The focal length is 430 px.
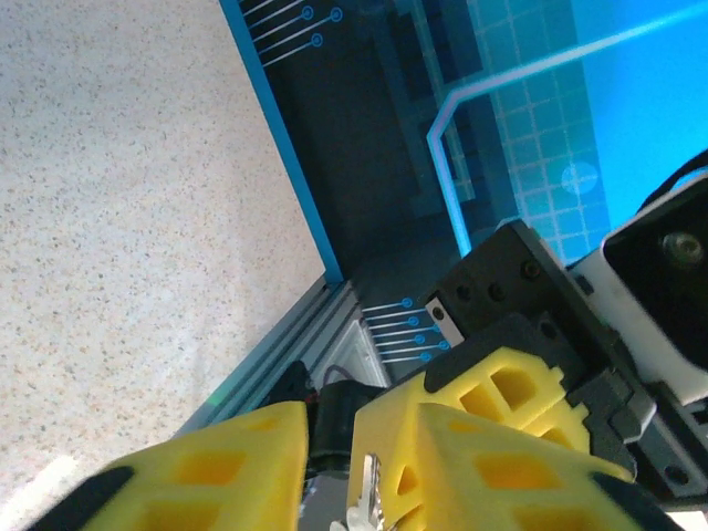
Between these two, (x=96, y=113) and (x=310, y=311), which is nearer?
(x=96, y=113)

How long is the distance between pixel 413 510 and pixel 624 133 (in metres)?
0.584

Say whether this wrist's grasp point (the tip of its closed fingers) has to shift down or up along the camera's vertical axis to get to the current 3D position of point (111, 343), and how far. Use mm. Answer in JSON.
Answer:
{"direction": "down", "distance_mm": 30}

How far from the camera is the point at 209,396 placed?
1.402 feet

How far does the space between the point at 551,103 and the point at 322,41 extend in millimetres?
324

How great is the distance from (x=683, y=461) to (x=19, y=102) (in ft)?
1.444

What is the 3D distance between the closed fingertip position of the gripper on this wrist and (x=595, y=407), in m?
0.071

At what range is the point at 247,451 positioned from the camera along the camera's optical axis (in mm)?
69

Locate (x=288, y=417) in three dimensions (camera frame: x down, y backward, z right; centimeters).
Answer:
(2.9, -8.0, -1.2)

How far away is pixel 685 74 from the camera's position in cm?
49.0

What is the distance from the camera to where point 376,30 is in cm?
58.1

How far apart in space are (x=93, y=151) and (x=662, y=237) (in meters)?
0.408

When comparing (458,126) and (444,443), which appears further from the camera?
(458,126)

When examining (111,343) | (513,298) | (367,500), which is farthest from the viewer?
(111,343)

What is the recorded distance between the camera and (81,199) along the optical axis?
34.9cm

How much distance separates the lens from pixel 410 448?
0.104m

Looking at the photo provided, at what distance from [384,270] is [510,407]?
605mm

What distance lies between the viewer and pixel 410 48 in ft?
1.889

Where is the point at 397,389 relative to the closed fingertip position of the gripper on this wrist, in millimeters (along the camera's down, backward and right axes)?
(-1, -21, 10)

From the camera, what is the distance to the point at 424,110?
601mm

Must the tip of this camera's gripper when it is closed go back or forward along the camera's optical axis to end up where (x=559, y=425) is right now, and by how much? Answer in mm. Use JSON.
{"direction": "forward", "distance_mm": 21}

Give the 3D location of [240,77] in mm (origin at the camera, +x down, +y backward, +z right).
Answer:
(-253, -580, -153)

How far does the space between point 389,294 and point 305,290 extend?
0.564 feet

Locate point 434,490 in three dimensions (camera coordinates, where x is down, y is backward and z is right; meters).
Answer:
(0.038, -0.072, 0.013)

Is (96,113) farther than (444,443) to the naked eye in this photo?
Yes

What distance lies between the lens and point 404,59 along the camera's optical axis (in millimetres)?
584

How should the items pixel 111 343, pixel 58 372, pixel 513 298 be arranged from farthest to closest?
pixel 111 343 > pixel 58 372 > pixel 513 298
